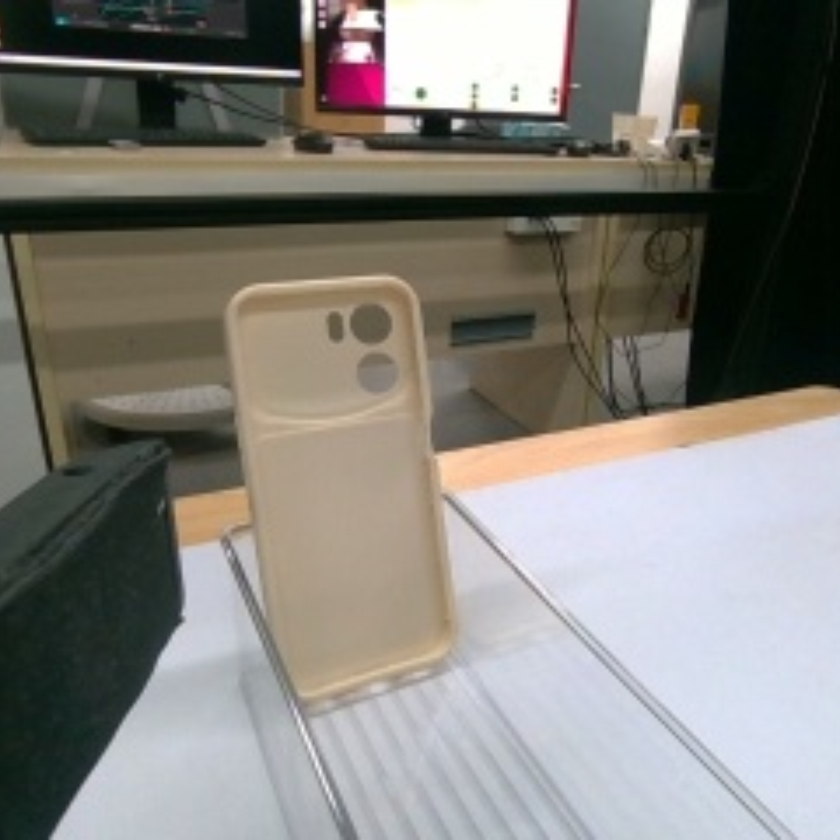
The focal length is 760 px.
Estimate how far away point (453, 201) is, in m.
1.200
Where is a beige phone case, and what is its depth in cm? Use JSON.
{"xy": [341, 488], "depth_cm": 31.9}
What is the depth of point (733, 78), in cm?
138.3
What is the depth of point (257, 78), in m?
1.665
